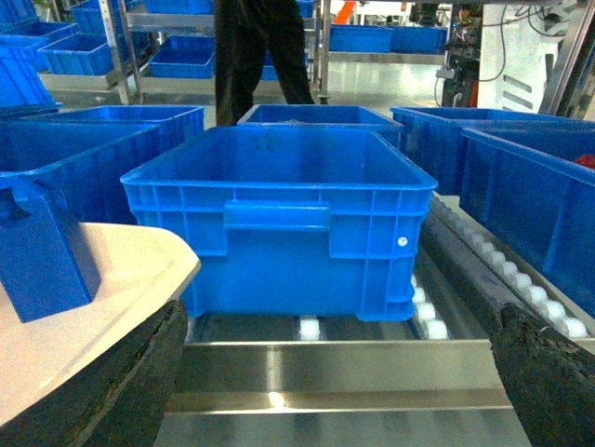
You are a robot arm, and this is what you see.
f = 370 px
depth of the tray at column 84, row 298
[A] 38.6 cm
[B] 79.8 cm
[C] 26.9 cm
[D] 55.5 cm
[C] 26.9 cm

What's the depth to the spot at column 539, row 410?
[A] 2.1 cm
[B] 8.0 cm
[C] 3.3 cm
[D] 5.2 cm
[B] 8.0 cm

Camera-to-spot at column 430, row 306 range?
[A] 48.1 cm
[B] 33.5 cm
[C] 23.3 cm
[A] 48.1 cm

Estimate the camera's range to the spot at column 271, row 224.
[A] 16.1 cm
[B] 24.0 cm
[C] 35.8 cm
[C] 35.8 cm

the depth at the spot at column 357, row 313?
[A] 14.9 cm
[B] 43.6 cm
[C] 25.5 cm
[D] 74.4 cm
[B] 43.6 cm

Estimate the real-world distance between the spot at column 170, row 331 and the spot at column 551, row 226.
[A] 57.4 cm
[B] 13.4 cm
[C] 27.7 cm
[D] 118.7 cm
[A] 57.4 cm

